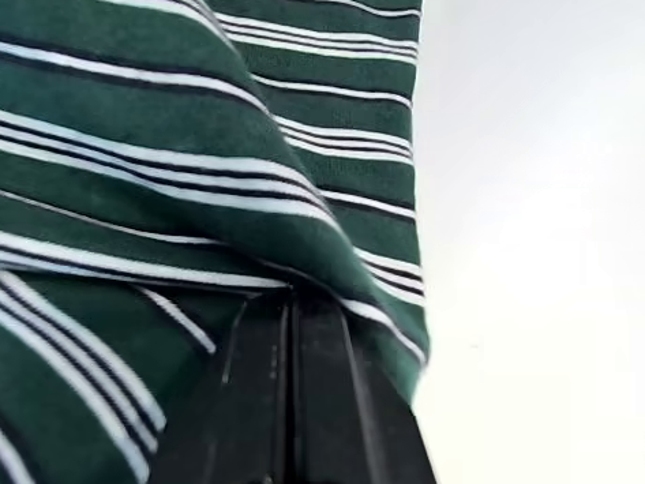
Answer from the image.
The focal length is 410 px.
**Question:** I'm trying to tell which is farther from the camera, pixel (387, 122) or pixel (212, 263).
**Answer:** pixel (387, 122)

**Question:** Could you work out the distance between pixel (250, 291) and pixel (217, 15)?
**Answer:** 9.3 centimetres

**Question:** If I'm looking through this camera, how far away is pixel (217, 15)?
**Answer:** 13.1 centimetres

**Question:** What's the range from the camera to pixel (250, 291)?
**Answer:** 9.0 centimetres

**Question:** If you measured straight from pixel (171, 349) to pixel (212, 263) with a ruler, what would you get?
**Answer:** 2.0 centimetres

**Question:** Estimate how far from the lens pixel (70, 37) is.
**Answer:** 8.9 centimetres

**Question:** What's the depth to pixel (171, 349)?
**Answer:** 8.5 centimetres

